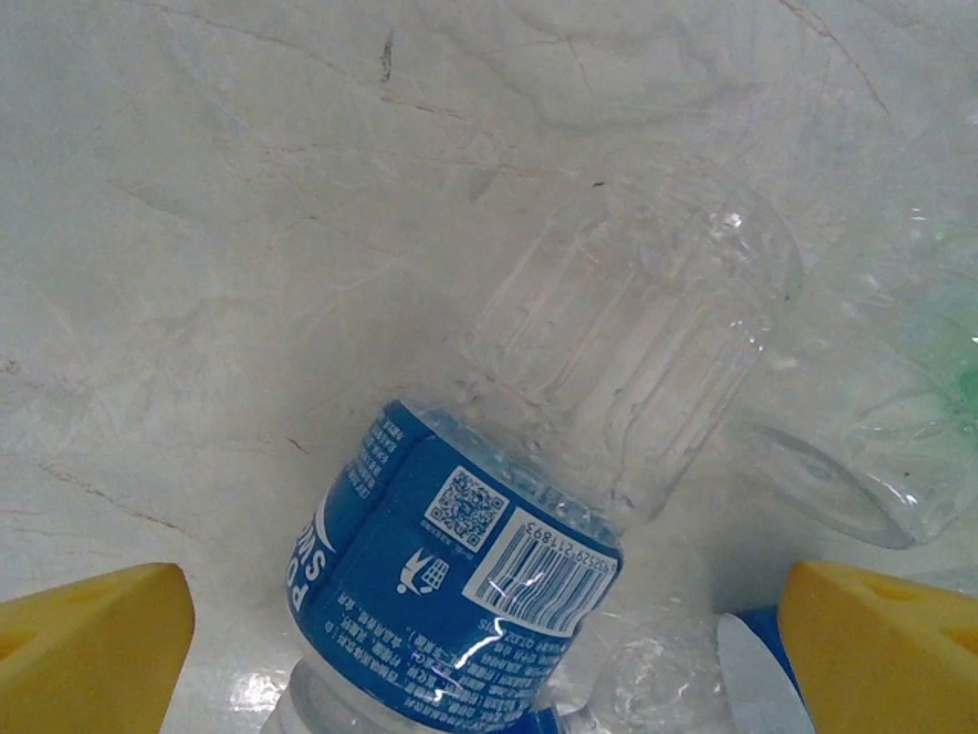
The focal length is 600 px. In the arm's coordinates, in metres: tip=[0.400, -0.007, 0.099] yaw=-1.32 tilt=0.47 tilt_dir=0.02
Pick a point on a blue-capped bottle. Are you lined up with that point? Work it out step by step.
Blue-capped bottle: pixel (450, 566)
Spot straight below the gripper: (475, 566)
Offset right in the image ≈ -0.005 m
Offset up in the image ≈ 0.000 m
Image right, in the arm's axes = (cos(yaw), sin(yaw)) = (cos(-1.32), sin(-1.32)) = (0.248, -0.969)
Image up, in the arm's axes = (-sin(yaw), cos(yaw)) = (0.969, 0.248)
Move = offset right · image right + offset up · image up = -0.005 · (0.248, -0.969) + 0.000 · (0.969, 0.248) = (-0.001, 0.005) m
Goal = tip + move = (0.400, -0.007) + (-0.001, 0.005) = (0.399, -0.002) m
Length of the move = √((-0.001)² + 0.005²) = 0.005 m
Lined up (within 0.02 m)? 0.005 < 0.02, so yes
